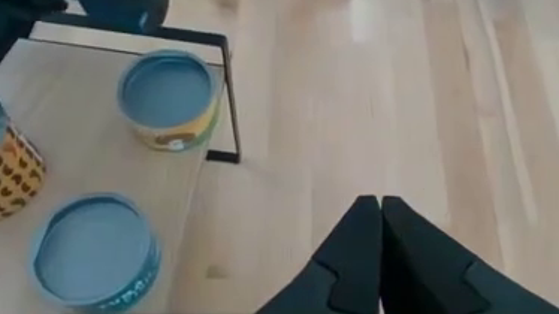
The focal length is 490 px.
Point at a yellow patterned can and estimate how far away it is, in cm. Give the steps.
Position in the image: (168, 93)
Endpoints: (118, 100), (217, 100)
Apparent size = 217 − 118 = 99 px
True size ≈ 6.6 cm
Distance from the camera = focal length × true size ÷ apparent size = 490 × 6.6 ÷ 99 = 32.7 cm
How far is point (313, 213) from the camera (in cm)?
48.1
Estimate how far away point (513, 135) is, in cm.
55.2
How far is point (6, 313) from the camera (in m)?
0.273
